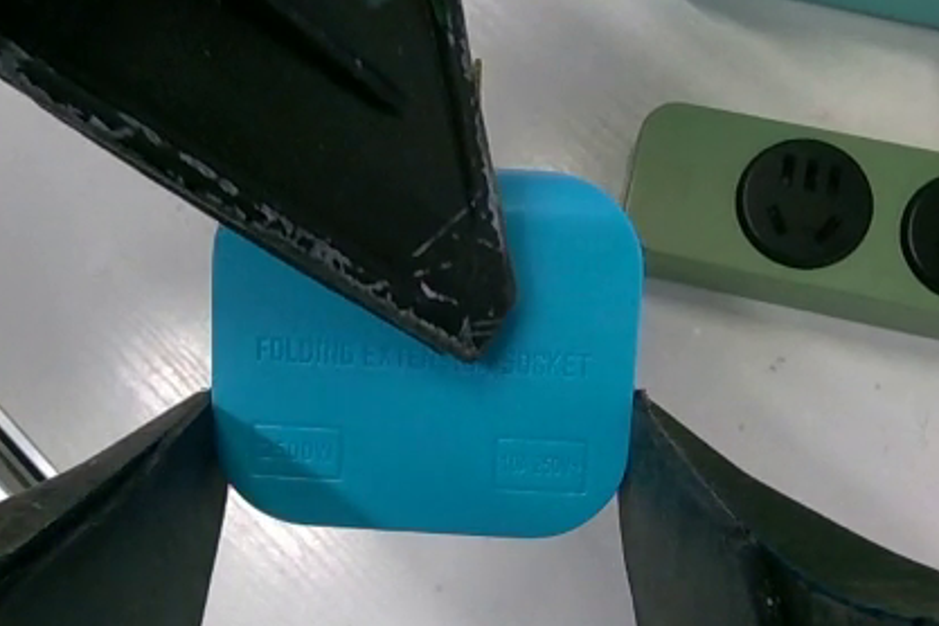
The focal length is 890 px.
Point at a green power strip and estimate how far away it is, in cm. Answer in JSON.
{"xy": [692, 199], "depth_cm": 24.8}
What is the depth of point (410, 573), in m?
0.268
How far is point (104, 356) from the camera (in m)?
0.288
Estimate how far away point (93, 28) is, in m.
0.096
